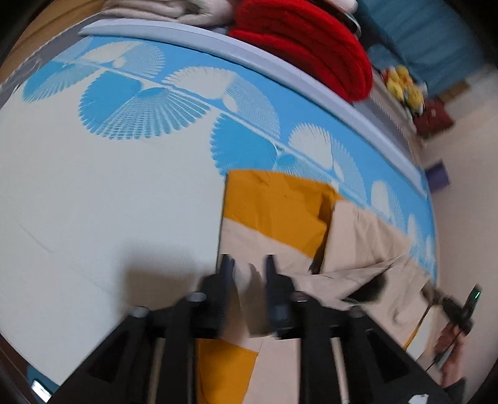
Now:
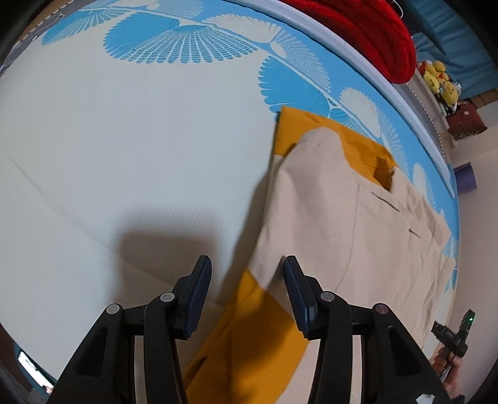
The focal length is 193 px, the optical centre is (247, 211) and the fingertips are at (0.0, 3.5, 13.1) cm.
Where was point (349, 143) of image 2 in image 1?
[293, 189]
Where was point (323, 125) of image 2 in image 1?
[265, 180]
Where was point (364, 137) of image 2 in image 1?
[306, 180]
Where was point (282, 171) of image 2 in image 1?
[231, 232]
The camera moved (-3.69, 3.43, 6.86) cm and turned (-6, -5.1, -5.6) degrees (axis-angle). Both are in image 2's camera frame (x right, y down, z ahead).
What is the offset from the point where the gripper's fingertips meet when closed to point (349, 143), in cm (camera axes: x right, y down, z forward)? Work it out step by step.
In image 1: (293, 189)
Lens distortion: too large to triangulate
Depth by eye ≈ 22.9 cm
Right of the camera ≈ 14.1 cm
Down from the camera ≈ -9.4 cm
From the fingertips = (right, down, depth) - fingertips = (14.1, -9.4, 22.9) - (0.0, 3.5, 13.1) = (14.1, -12.9, 9.8) cm
Between the fingers? no
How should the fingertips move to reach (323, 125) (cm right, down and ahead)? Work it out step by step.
In image 1: (265, 180)
Lens distortion: too large to triangulate
Depth by eye ≈ 20.5 cm
Right of the camera ≈ 9.1 cm
Down from the camera ≈ -10.5 cm
From the fingertips = (right, down, depth) - fingertips = (9.1, -10.5, 20.5) - (0.0, 3.5, 13.1) = (9.1, -14.0, 7.4) cm
Between the fingers? no
